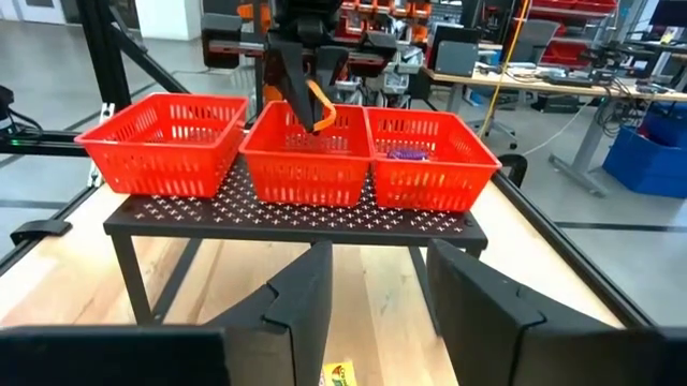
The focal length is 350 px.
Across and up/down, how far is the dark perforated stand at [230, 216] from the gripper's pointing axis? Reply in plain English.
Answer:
The alignment correction needed for the dark perforated stand at [230, 216] in the end effector's frame is 11 centimetres to the left and 7 centimetres down.
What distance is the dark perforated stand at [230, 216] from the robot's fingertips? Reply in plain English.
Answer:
The Euclidean distance from the gripper fingertips to the dark perforated stand is 22 centimetres.
